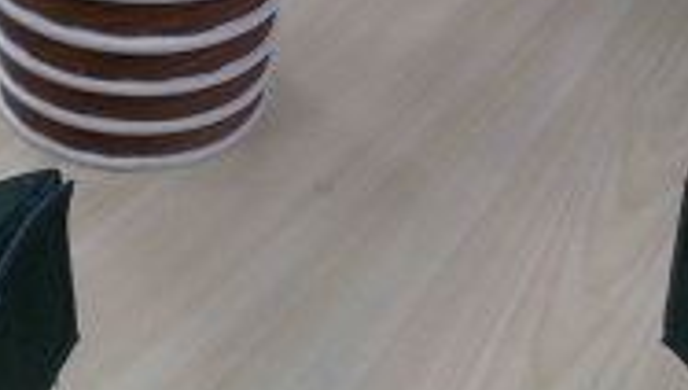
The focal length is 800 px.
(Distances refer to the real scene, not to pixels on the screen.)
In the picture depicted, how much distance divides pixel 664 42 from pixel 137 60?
23.8cm

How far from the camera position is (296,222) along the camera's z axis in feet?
0.749

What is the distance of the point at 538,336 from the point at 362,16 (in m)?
0.154

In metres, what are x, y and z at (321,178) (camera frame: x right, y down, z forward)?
(-0.007, -0.005, 0.244)

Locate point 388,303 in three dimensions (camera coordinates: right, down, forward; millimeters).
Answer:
(11, 28, 214)

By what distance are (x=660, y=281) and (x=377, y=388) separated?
0.097m

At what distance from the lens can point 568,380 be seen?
0.679 feet

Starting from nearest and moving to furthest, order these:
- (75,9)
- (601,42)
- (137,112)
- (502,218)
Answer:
1. (75,9)
2. (137,112)
3. (502,218)
4. (601,42)

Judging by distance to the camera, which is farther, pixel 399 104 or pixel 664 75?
pixel 664 75

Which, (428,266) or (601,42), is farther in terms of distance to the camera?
(601,42)

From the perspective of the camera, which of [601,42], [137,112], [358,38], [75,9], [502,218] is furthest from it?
[601,42]

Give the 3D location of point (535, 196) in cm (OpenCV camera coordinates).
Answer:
(6.0, 0.0, 25.6)

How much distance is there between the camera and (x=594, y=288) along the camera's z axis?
23.2 cm

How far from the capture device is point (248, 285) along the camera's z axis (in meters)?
0.209

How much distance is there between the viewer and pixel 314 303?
0.209m

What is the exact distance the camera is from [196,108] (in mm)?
224

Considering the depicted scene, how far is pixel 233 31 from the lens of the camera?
0.213 meters

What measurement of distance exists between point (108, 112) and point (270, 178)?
0.170 ft

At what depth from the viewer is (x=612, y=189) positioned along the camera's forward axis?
266mm

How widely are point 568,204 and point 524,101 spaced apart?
5.2 cm

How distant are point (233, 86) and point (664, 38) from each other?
209 millimetres

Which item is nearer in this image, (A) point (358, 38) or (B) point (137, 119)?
(B) point (137, 119)

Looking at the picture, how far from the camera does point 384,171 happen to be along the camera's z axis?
0.251m
